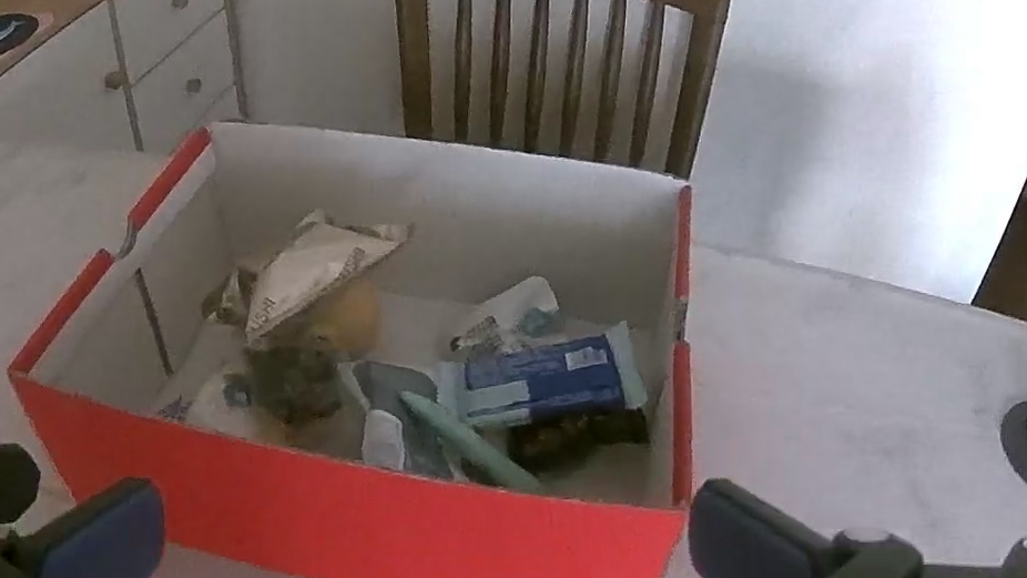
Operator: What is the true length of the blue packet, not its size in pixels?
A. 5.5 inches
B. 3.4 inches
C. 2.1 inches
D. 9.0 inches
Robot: B
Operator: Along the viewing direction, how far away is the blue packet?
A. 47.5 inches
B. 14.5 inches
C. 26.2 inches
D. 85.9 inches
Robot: B
